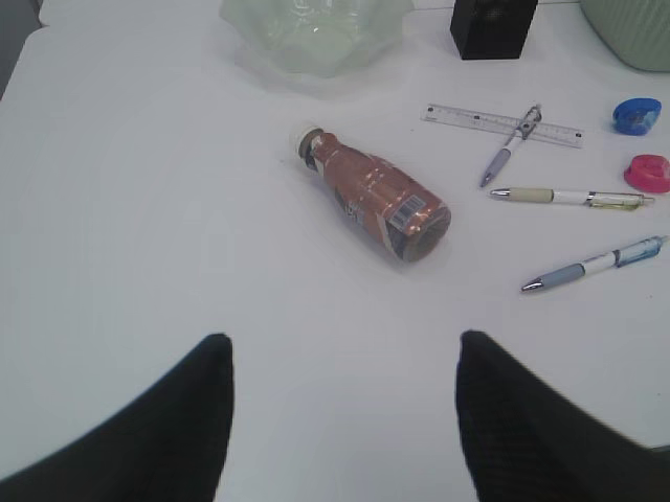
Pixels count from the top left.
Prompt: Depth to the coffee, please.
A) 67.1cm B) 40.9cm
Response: B) 40.9cm

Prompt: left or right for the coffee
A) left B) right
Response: B) right

